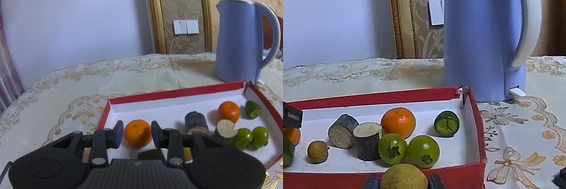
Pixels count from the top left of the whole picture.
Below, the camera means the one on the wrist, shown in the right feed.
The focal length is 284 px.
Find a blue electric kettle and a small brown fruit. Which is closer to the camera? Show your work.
Blue electric kettle: at (485, 27), depth ≈ 40.5 cm
Small brown fruit: at (318, 152), depth ≈ 32.4 cm
Depths: 32.4 < 40.5
Closer to the camera: small brown fruit
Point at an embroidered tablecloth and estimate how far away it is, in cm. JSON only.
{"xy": [558, 126], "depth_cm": 34.2}
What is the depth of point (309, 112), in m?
0.445
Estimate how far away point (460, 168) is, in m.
0.245
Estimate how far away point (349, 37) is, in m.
1.059
